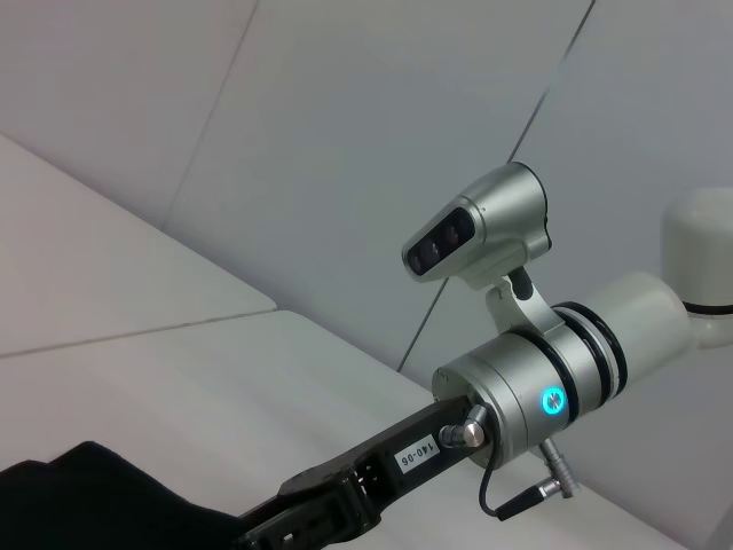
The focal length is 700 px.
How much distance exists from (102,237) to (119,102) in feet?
0.857

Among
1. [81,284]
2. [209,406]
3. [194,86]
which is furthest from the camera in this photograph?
[194,86]

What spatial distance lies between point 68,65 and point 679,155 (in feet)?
2.632

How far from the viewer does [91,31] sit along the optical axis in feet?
3.191

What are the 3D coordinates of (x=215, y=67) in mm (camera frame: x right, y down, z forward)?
(-188, -280, 923)

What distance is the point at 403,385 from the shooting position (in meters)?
0.815

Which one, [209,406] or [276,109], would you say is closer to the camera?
[209,406]

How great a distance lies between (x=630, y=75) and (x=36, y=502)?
703mm

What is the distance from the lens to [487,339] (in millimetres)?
834

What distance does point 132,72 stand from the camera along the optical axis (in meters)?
0.960

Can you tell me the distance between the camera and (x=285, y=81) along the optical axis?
0.894 meters

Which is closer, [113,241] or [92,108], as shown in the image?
[113,241]

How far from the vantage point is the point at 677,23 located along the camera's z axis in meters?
0.749

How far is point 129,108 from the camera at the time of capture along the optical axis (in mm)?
966

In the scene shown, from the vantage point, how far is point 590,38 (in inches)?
30.57

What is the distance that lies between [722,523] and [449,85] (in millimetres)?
575

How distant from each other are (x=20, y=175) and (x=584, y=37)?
0.690 meters

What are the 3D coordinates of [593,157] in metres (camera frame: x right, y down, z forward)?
(0.262, -0.136, 0.782)

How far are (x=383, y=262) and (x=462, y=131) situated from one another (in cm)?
18.5

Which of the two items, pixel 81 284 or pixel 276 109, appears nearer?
pixel 81 284

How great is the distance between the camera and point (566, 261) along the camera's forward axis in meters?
0.798

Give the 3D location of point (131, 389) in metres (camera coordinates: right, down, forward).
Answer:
(-0.165, 0.080, 0.510)

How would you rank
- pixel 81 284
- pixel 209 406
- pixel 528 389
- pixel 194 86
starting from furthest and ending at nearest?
pixel 194 86
pixel 81 284
pixel 209 406
pixel 528 389
